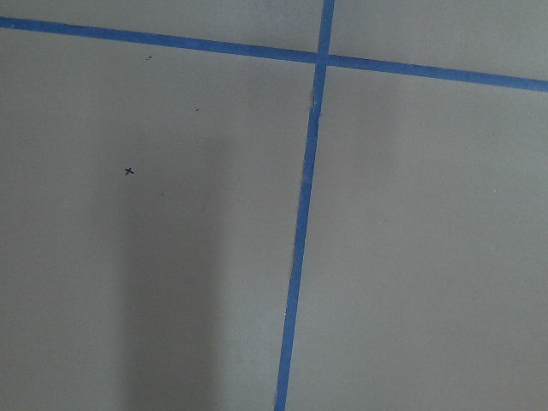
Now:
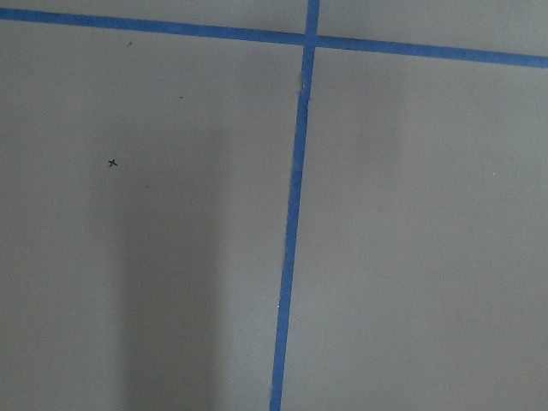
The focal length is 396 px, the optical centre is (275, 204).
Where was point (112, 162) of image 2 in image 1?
[128, 170]
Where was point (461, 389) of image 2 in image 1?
[461, 399]
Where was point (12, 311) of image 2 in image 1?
[24, 313]
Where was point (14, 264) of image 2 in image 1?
[28, 267]
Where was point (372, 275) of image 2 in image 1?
[376, 285]
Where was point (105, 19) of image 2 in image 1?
[126, 33]
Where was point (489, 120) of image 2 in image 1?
[491, 139]
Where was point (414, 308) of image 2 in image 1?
[416, 319]
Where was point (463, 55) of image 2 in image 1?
[467, 77]
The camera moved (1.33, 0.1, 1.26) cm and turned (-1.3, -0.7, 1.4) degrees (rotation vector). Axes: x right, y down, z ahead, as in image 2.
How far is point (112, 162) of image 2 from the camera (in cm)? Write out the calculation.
In image 1: (128, 170)
Lens distortion: small
Without the rotation = (128, 170) rotated by (1.3, 0.7, -1.4) degrees = (132, 165)
Disparity in x = 132 - 112 = 20 px
Pixels from centre = 132 - 275 = -143 px
Depth = (focal length · move right - pixels from centre · move ahead) / disparity = (396 · 1.33 - (-143) · 1.26) / 20 = (526.68 - (-180.18)) / 20 = 706.86 / 20 = 35.3 cm
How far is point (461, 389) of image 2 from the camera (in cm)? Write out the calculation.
In image 1: (461, 399)
Lens distortion: small
Without the rotation = (461, 399) rotated by (1.3, 0.7, -1.4) degrees = (469, 384)
Disparity in x = 469 - 461 = 8 px, too small to triangulate
Depth ≈ 37.3 cm
